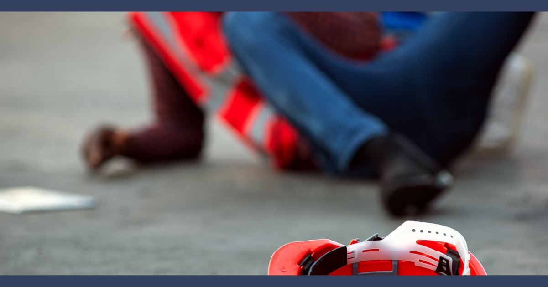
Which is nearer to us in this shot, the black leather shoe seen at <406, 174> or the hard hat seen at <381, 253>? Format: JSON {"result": "hard hat"}
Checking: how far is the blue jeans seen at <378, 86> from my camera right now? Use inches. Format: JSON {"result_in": 72.5}
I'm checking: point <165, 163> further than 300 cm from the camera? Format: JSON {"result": false}
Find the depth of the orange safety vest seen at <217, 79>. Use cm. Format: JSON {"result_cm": 204.6}
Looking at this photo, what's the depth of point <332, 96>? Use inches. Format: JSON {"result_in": 67.2}
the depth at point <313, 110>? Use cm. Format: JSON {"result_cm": 170.4}
